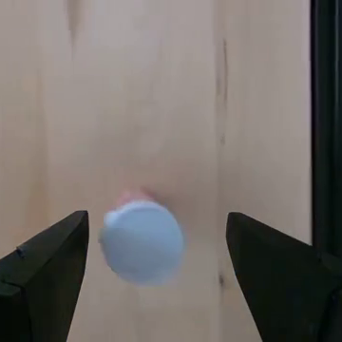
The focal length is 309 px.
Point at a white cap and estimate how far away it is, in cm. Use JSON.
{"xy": [142, 243], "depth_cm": 9.9}
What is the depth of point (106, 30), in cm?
15.3
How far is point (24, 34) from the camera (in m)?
0.150
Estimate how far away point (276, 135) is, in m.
0.165
